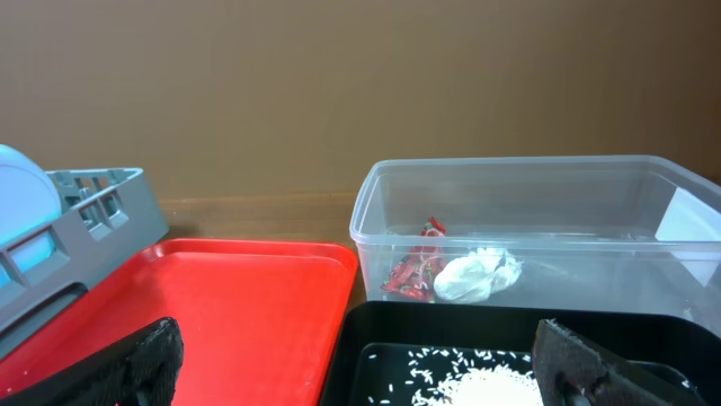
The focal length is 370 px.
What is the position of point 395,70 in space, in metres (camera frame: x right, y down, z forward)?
(0.058, -0.196, 0.545)

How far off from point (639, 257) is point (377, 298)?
204 mm

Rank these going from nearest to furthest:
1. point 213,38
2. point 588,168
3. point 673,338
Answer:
point 673,338 → point 588,168 → point 213,38

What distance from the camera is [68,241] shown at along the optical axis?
40.4 cm

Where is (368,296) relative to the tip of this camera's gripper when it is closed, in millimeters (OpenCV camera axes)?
(11, 52, 243)

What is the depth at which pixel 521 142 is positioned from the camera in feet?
1.87

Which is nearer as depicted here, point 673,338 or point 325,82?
point 673,338

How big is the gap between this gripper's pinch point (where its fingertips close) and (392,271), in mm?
217

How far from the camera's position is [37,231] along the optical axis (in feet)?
1.23

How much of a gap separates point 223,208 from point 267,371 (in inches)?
14.78

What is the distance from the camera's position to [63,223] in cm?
40.1

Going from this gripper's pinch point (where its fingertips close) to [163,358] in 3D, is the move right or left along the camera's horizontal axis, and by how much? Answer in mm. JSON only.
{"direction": "left", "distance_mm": 46}

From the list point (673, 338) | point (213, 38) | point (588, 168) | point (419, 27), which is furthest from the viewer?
point (213, 38)

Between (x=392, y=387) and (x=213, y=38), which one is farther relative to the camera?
(x=213, y=38)

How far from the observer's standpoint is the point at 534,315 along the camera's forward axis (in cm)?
29.2

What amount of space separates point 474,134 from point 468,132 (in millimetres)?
11

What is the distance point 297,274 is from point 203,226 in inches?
8.92

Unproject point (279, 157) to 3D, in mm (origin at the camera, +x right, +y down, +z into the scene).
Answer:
(-132, -77, 626)

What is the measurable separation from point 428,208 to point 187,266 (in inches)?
12.43

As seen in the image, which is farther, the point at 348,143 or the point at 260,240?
the point at 348,143

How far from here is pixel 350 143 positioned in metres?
0.60

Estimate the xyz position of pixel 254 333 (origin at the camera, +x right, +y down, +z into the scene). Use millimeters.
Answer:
(-99, 126, 351)

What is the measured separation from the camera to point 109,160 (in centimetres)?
66.7

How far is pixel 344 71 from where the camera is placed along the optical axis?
0.55 m

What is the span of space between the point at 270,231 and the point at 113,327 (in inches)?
8.74

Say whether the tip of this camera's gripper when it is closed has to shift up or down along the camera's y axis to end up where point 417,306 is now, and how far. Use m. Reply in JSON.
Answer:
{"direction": "down", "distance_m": 0.053}

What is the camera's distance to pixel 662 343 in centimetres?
27.7
